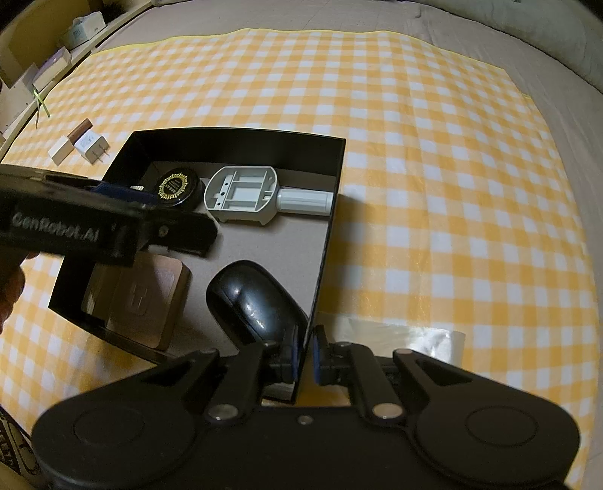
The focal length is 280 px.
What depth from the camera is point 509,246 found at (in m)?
0.22

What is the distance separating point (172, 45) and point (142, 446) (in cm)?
62.3

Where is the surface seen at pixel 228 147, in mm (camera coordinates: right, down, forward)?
(-68, -96, 216)

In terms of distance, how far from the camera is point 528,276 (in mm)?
209

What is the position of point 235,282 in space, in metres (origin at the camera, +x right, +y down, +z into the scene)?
(-0.051, 0.014, 0.189)

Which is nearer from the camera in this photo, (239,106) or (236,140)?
(236,140)

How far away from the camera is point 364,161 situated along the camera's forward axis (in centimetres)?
25.9

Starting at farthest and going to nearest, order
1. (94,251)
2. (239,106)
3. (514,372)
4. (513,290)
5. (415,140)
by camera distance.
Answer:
1. (239,106)
2. (415,140)
3. (513,290)
4. (514,372)
5. (94,251)

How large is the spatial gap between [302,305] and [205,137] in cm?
15.9

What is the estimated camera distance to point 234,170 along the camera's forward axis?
0.24 metres

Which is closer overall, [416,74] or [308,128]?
[308,128]

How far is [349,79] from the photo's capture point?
0.32m

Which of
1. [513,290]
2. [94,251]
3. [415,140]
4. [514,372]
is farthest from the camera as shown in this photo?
[415,140]

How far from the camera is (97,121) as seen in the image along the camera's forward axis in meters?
0.31

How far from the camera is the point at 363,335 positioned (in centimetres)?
19.8

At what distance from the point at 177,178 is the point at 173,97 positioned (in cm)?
19.7

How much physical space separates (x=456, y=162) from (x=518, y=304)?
16.0 cm

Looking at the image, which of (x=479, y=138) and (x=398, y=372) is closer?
(x=398, y=372)

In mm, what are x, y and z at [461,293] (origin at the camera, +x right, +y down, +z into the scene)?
(126, 26, 206)

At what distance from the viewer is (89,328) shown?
154 millimetres

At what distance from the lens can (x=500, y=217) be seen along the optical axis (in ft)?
0.76

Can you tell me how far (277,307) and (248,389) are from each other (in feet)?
0.38

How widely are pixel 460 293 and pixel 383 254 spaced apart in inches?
2.90
